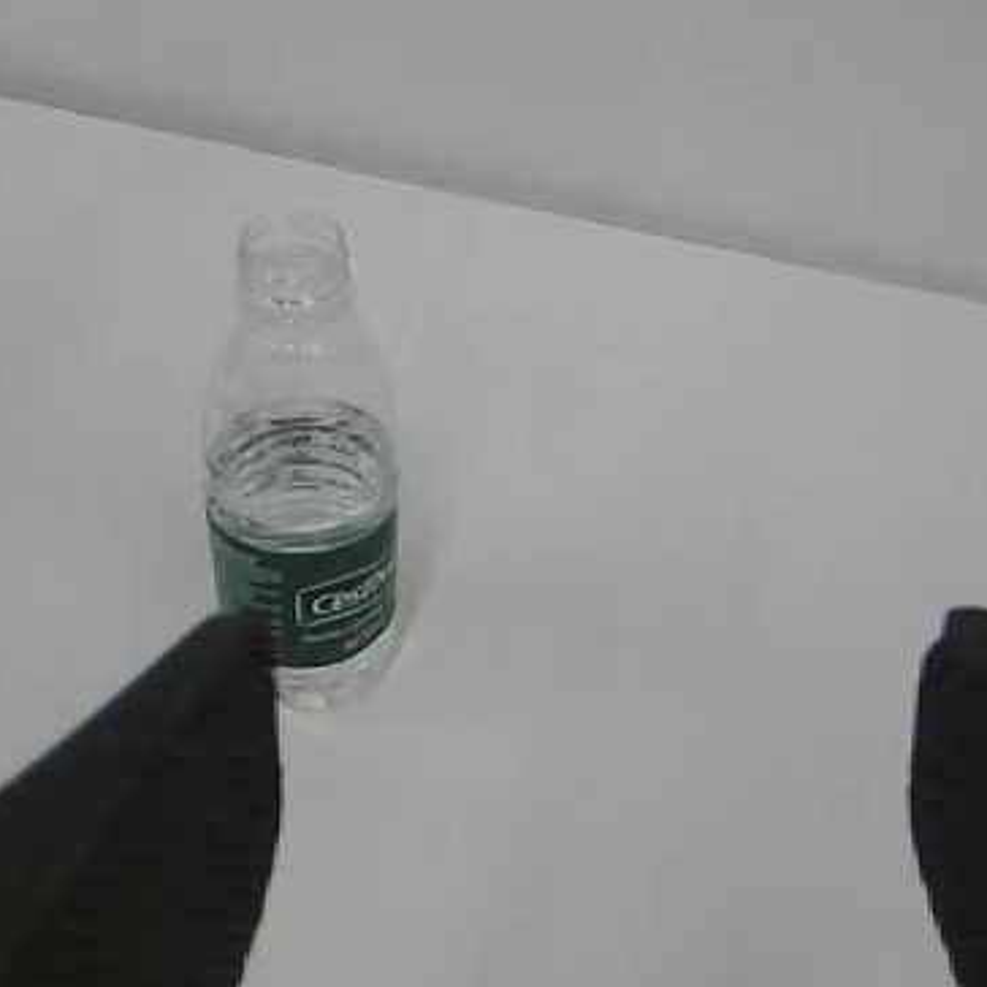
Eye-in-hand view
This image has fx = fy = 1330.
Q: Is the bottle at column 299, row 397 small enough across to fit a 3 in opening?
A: Yes.
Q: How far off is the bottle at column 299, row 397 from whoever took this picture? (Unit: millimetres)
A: 384 mm.
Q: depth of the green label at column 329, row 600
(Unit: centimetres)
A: 41.6 cm.
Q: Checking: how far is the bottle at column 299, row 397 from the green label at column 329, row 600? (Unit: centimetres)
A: 7.1 cm.
